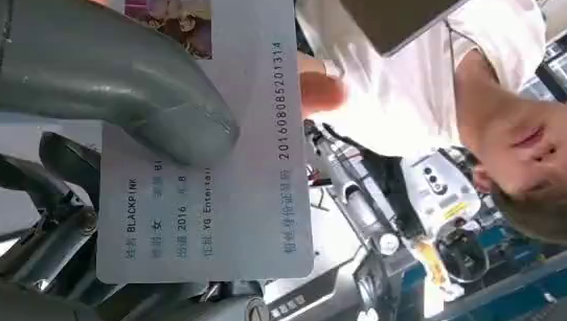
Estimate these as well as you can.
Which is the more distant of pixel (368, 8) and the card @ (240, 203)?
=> Pixel (368, 8).
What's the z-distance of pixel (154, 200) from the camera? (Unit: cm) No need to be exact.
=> About 12 cm.
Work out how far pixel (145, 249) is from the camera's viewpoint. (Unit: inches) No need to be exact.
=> About 5 in.
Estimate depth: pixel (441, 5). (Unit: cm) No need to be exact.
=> About 27 cm.
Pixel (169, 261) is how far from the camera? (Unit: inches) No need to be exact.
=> About 5 in.
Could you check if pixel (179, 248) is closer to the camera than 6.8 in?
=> Yes.
